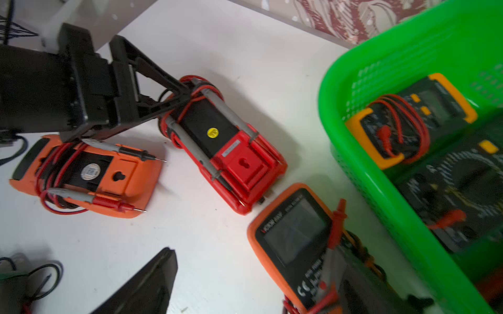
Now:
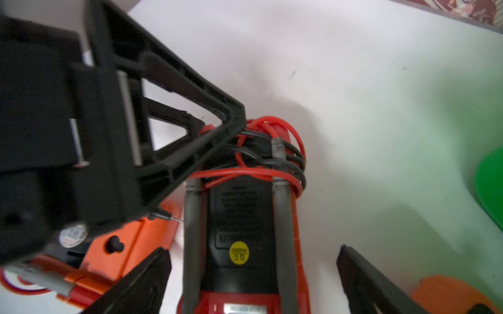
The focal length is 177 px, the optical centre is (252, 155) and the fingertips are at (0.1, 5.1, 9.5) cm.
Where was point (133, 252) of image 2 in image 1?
[131, 180]
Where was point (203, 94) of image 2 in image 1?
[164, 79]
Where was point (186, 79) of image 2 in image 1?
[156, 71]
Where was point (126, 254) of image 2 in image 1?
[126, 181]
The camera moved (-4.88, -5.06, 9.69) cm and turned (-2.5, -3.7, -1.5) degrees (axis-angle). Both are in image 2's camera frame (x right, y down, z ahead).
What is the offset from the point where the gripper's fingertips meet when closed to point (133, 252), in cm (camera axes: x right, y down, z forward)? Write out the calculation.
Match in image 1: (131, 180)
Lens distortion: small
Corrected for the turn = (131, 180) rotated by (2.5, 3.7, 1.5) degrees = (147, 168)
Disparity in y = 168 - 252 = -84 px
Pixels from centre = 168 - 155 = 13 px
Depth = (focal length * move down - pixels from centre * move ahead) / disparity = (177 * (-5.06) - 13 * 9.69) / (-84) = (-895.62 - 125.97) / (-84) = -1021.59 / (-84) = 12.2 cm
Right of the camera ~ -8.3 cm
Down from the camera ~ 6.4 cm
Offset = (right, down, depth) - fingertips = (-8.3, 6.4, 12.2) - (0.1, 5.1, 9.5) = (-8.4, 1.3, 2.7) cm
Would the fingertips close on that exact spot? no
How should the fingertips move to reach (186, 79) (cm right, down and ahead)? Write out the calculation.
Match in image 1: (156, 71)
Lens distortion: small, but non-square pixels can throw off triangulation
Depth ~ 7.8 cm
Right of the camera ~ -2.9 cm
Down from the camera ~ -3.2 cm
Offset = (right, down, depth) - fingertips = (-2.9, -3.2, 7.8) - (0.1, 5.1, 9.5) = (-3.0, -8.3, -1.7) cm
Would the fingertips close on that exact spot? no
